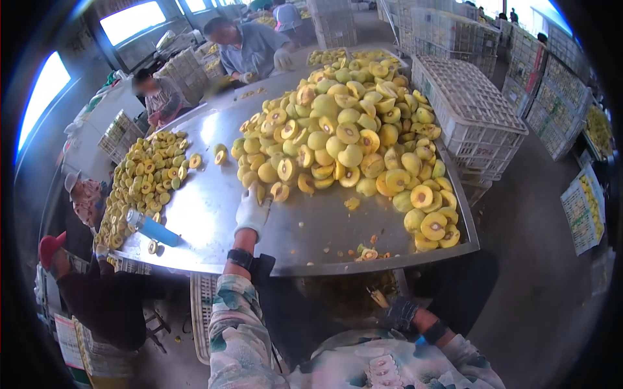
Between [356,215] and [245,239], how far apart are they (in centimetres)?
29.0

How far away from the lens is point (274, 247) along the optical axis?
20.87 inches

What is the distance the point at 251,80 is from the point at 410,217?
118.0cm

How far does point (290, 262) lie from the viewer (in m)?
0.500

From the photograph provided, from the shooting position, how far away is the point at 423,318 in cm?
32.8

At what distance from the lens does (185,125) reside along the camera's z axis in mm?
1110

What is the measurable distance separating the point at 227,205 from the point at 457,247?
710mm

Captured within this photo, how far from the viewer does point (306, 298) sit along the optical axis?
58.7 centimetres

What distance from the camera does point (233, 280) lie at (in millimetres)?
333

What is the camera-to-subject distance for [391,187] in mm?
477

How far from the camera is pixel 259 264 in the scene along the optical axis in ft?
1.265

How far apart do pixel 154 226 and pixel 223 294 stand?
1.663 ft

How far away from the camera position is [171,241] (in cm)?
58.7

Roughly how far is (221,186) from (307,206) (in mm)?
360

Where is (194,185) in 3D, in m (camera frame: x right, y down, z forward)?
(-0.530, -0.065, 0.737)

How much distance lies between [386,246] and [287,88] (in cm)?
90.2

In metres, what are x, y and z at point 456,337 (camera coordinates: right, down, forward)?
(0.296, 0.291, 0.270)

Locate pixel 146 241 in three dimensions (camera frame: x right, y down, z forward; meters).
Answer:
(-0.799, 0.190, 0.656)
